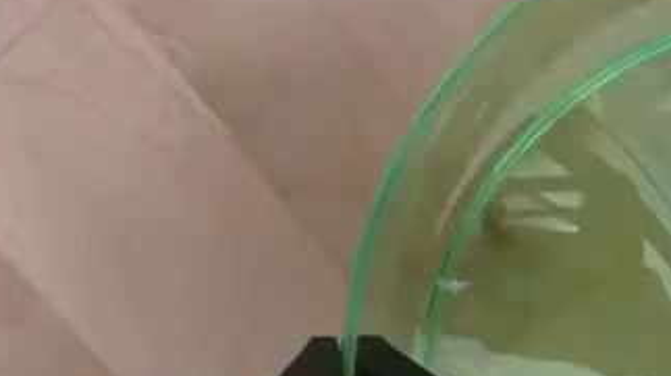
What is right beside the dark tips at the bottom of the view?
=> The edge of the clear round dish
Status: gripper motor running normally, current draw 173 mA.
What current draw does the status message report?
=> 173 mA
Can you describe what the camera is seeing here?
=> This is a close-up of a pale, pinkish-beige surface with diagonal lines running across it. A see-through round dish or plate with curved edges fills much of the right side, with bright reflections on it. The dark tips of what looks like a gripper show at the bottom edge.
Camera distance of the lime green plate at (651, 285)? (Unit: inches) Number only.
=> 4.8
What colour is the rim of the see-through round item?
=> Green
